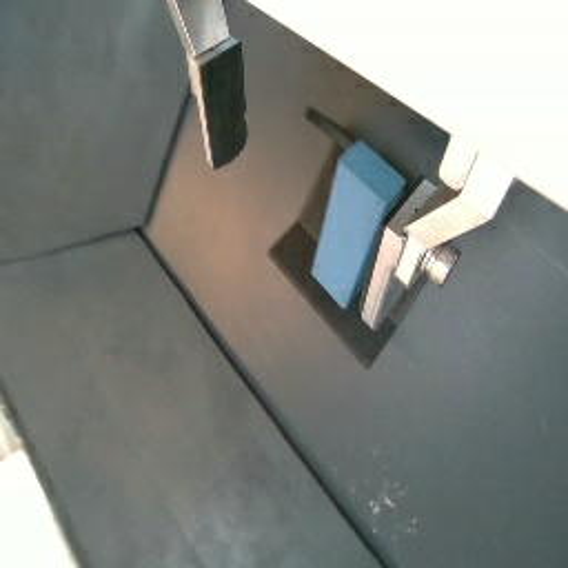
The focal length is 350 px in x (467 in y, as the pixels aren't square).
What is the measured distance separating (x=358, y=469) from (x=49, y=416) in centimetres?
33.4

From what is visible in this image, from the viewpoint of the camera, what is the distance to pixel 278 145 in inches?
13.77

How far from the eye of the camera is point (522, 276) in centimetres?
25.9

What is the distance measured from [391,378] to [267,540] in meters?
0.17

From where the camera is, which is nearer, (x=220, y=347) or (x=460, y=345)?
(x=460, y=345)

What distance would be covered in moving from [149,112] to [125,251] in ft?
0.46

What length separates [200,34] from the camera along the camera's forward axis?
0.450ft

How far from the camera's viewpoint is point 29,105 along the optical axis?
378mm

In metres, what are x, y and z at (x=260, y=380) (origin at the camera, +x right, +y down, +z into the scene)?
(-0.019, 0.082, 0.390)

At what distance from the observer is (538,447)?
0.26 metres

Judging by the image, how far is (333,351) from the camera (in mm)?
342

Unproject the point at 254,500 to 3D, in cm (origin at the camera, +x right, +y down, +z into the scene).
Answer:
(-2.4, 16.4, 34.9)

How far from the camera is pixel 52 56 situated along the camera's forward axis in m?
0.36

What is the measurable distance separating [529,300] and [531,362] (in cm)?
3.6

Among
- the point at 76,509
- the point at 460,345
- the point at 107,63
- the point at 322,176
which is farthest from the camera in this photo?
the point at 107,63

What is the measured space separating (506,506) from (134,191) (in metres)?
0.46

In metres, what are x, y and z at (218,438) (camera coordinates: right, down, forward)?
(-0.063, 0.124, 0.370)

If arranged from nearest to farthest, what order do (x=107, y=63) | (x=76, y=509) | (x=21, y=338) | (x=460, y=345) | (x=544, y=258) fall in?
(x=544, y=258) → (x=460, y=345) → (x=76, y=509) → (x=107, y=63) → (x=21, y=338)

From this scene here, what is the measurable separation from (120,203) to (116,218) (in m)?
0.02

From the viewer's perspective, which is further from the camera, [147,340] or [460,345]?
[147,340]

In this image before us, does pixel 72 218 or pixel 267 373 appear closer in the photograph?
pixel 267 373

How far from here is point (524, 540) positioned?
27.5 centimetres

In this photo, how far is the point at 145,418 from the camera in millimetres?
377
